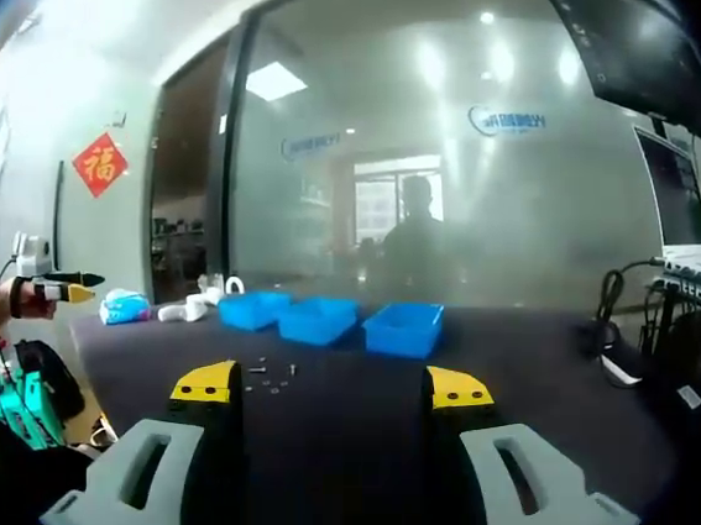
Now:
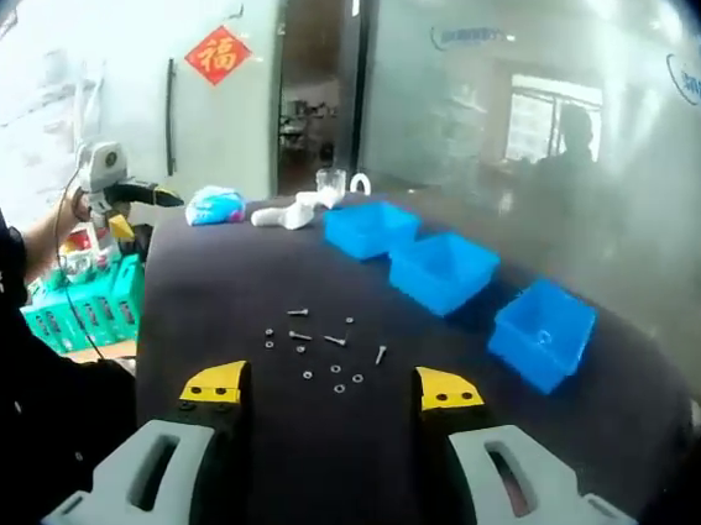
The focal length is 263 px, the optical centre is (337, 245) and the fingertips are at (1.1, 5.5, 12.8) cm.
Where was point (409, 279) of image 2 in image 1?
[296, 329]
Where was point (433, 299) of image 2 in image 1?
[317, 336]
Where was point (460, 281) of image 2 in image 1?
[332, 315]
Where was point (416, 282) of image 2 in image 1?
[301, 329]
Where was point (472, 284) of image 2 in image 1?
[344, 320]
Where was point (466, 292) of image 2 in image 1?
[341, 326]
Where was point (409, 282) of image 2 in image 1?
[296, 331]
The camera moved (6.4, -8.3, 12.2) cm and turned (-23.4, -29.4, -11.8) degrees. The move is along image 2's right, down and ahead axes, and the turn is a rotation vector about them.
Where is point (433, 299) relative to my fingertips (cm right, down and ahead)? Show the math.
Same point in image 1: (317, 336)
Lens distortion: small
Without the rotation = (317, 336) rotated by (23.4, 29.4, 11.8) degrees = (450, 235)
Disparity in y = 235 - 299 = -64 px
Pixels from centre = 235 - 245 = -10 px
Depth = (focal length * move down - pixels from centre * move ahead) / disparity = (263 * (-8.3) - (-10) * 12.2) / (-64) = (-2182.9 - (-122)) / (-64) = -2060.9 / (-64) = 32.2 cm
Right of the camera ~ 12.5 cm
Down from the camera ~ 7.0 cm
Offset = (right, down, depth) - fingertips = (12.5, 7.0, 32.2) - (1.1, 5.5, 12.8) = (11.4, 1.5, 19.4) cm
Would closing now pinch that exact spot? no
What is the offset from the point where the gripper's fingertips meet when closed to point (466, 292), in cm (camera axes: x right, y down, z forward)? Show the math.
Same point in image 1: (341, 326)
Lens distortion: small
Without the rotation = (341, 326) rotated by (23.4, 29.4, 11.8) degrees = (480, 232)
Disparity in y = 232 - 292 = -60 px
Pixels from centre = 232 - 245 = -13 px
Depth = (focal length * move down - pixels from centre * move ahead) / disparity = (263 * (-8.3) - (-13) * 12.2) / (-60) = (-2182.9 - (-158.6)) / (-60) = -2024.3 / (-60) = 33.7 cm
Right of the camera ~ 18.3 cm
Down from the camera ~ 6.6 cm
Offset = (right, down, depth) - fingertips = (18.3, 6.6, 33.7) - (1.1, 5.5, 12.8) = (17.2, 1.1, 20.9) cm
Would closing now pinch that exact spot? no
